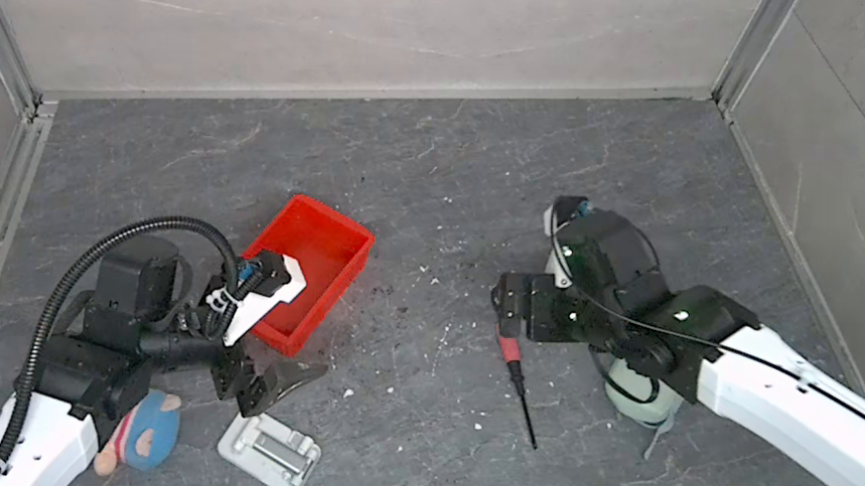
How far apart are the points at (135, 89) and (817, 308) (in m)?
1.11
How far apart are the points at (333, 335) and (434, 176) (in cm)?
30.7
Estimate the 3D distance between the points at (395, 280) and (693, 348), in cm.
49.7
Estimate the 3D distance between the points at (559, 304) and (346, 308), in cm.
33.7
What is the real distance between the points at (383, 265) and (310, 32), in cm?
39.5
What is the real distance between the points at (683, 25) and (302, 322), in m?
0.77
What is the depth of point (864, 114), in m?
0.98
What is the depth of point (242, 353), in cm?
65.4
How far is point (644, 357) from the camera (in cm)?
57.9
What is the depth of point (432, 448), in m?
0.87
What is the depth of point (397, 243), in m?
1.05
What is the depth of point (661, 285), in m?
0.63
